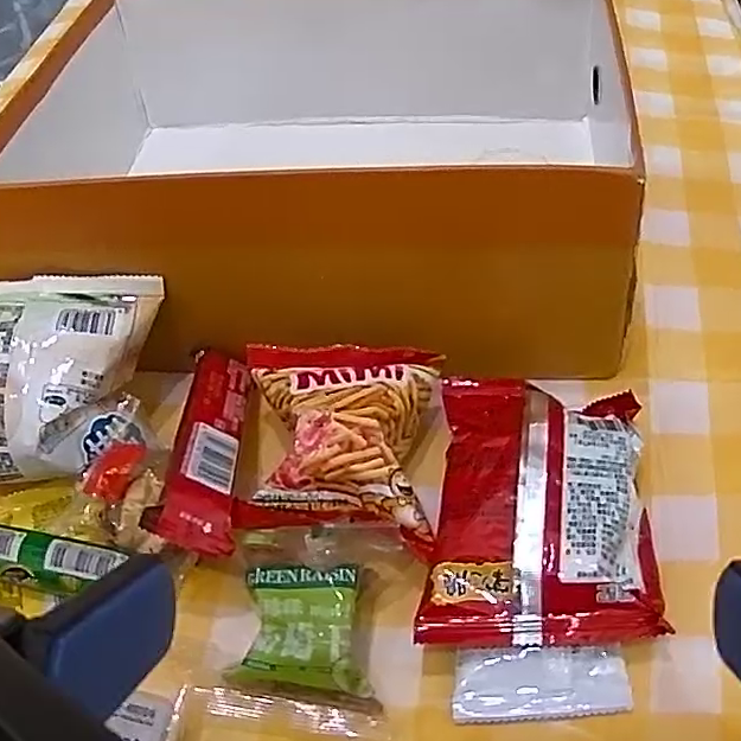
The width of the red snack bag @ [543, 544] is 2.9 inches.
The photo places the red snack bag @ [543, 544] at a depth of 11.8 inches.
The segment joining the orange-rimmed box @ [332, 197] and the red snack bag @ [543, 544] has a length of 5.8 inches.
